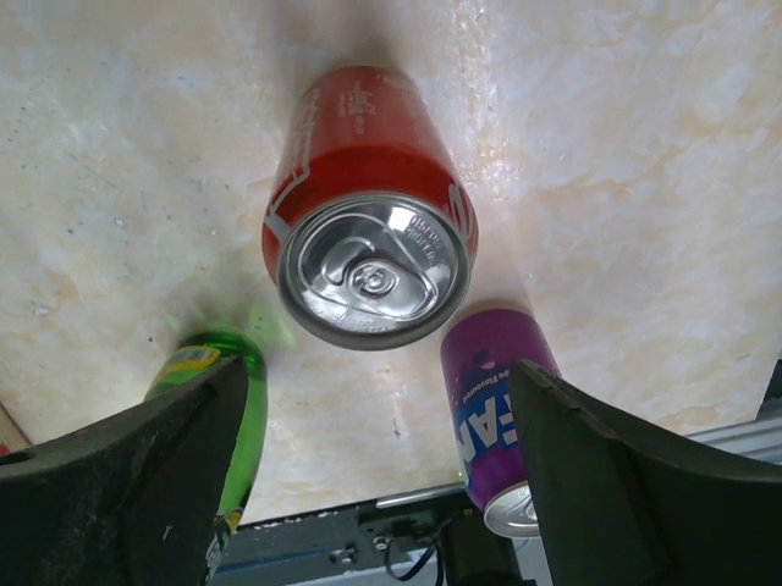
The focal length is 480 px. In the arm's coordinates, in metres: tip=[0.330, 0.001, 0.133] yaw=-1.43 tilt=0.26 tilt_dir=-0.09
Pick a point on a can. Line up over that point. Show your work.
Can: at (370, 228)
Spot straight below the gripper: (378, 352)
Gap right in the image ≈ -0.002 m
Gap up in the image ≈ 0.045 m
Image right, in the arm's axes = (cos(yaw), sin(yaw)) = (cos(-1.43), sin(-1.43)) = (0.140, -0.990)
Image up, in the arm's axes = (-sin(yaw), cos(yaw)) = (0.990, 0.140)
Move = gap right × image right + gap up × image up = -0.002 × (0.140, -0.990) + 0.045 × (0.990, 0.140) = (0.044, 0.008) m
Target = tip + move = (0.330, 0.001) + (0.044, 0.008) = (0.374, 0.009) m
Length of the move = √(0.044² + 0.008²) = 0.045 m
Lined up before the move (within 0.02 m)? 0.045 ≥ 0.02, so no
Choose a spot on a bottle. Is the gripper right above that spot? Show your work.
Bottle: at (204, 348)
Spot straight below the gripper: (378, 352)
Gap right in the image ≈ -0.096 m
Gap up in the image ≈ -0.082 m
Image right, in the arm's axes = (cos(yaw), sin(yaw)) = (cos(-1.43), sin(-1.43)) = (0.140, -0.990)
Image up, in the arm's axes = (-sin(yaw), cos(yaw)) = (0.990, 0.140)
Move = gap right × image right + gap up × image up = -0.096 × (0.140, -0.990) + (-0.082) × (0.990, 0.140) = (-0.095, 0.084) m
Target = tip + move = (0.330, 0.001) + (-0.095, 0.084) = (0.235, 0.085) m
Length of the move = √((-0.095)² + 0.084²) = 0.127 m
Lined up (within 0.02 m)? 0.127 ≥ 0.02, so no
